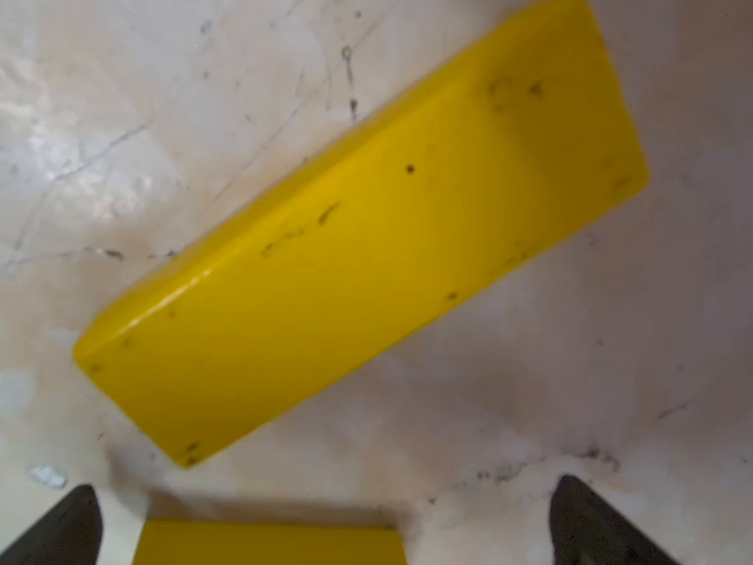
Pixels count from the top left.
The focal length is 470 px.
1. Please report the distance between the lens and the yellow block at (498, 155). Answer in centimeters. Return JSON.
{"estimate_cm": 6.9}
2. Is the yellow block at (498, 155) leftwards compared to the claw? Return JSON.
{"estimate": false}
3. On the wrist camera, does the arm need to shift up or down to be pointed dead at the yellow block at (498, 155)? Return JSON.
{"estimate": "up"}
